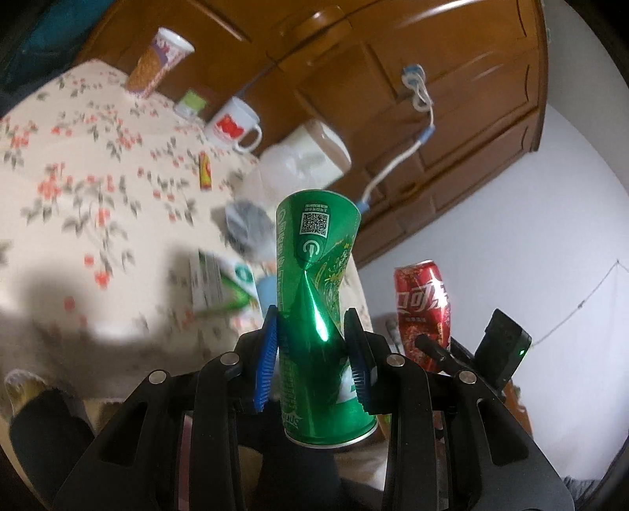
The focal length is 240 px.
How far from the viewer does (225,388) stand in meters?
0.06

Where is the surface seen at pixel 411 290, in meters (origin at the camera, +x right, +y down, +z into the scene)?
(0.115, 0.038, 0.263)

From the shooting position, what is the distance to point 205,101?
1.242 ft

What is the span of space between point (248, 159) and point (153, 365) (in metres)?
0.51

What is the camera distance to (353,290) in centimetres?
60.1

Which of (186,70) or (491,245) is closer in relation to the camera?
(186,70)

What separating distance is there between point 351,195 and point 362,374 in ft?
2.78

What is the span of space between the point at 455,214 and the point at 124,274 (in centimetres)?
148.9

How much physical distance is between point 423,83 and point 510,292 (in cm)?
117.2

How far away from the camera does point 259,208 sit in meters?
0.33

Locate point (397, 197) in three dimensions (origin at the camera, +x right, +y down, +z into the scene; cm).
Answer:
(36.9, -26.0, 97.7)

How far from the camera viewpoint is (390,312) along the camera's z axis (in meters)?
1.34

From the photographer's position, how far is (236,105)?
39.0 centimetres

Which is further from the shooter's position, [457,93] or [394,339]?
[394,339]

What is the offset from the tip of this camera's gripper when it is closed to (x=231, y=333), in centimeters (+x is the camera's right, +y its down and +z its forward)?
(-8.6, 4.6, 11.0)

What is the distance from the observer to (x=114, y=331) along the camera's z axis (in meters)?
0.14

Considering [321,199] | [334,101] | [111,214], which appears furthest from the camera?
[334,101]

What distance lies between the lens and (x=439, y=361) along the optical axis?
23.5 cm

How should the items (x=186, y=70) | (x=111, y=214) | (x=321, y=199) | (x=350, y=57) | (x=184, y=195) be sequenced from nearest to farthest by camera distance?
(x=321, y=199) < (x=111, y=214) < (x=184, y=195) < (x=186, y=70) < (x=350, y=57)

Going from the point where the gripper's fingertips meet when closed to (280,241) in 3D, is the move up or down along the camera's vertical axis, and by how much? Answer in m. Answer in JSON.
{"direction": "up", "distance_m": 0.043}

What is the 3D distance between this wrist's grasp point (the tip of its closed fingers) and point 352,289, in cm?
48.6

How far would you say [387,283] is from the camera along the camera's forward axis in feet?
4.57

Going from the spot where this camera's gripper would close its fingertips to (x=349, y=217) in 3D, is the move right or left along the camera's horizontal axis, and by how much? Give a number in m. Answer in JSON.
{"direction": "right", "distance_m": 0.021}

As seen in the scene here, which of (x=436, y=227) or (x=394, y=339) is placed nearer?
(x=394, y=339)

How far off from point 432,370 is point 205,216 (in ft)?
1.17

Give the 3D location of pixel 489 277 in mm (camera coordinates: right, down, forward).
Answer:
(992, 109, 1084)

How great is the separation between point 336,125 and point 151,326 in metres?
0.63
